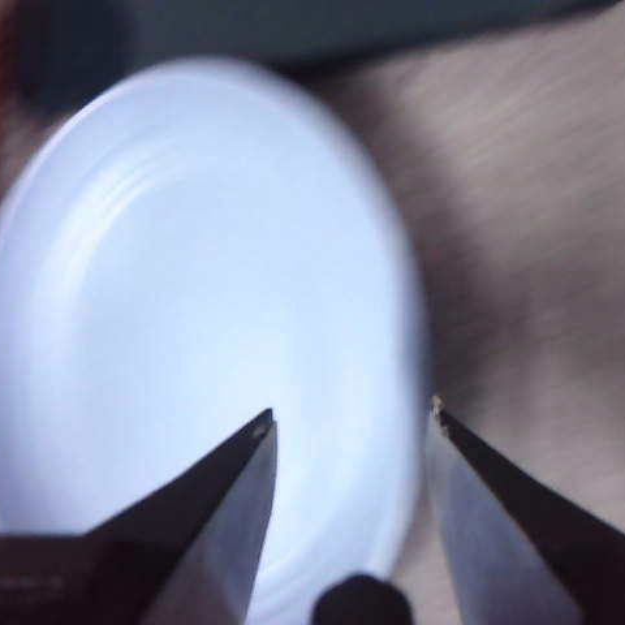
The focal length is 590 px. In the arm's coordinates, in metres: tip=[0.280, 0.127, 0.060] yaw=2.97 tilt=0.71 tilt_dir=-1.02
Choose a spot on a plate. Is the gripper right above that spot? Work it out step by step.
Plate: at (193, 266)
Where the gripper would land: (440, 437)
Gap right in the image ≈ -0.089 m
Gap up in the image ≈ 0.057 m
Image right, in the arm's axes = (cos(yaw), sin(yaw)) = (cos(2.97), sin(2.97)) = (-0.985, 0.171)
Image up, in the arm's axes = (-sin(yaw), cos(yaw)) = (-0.171, -0.985)
Move = gap right · image right + gap up · image up = -0.089 · (-0.985, 0.171) + 0.057 · (-0.171, -0.985) = (0.078, -0.071) m
Goal = tip + move = (0.280, 0.127) + (0.078, -0.071) = (0.358, 0.056) m
Distance to move = √(0.078² + (-0.071)²) = 0.105 m
Lined up (within 0.02 m)? 0.105 ≥ 0.02, so no
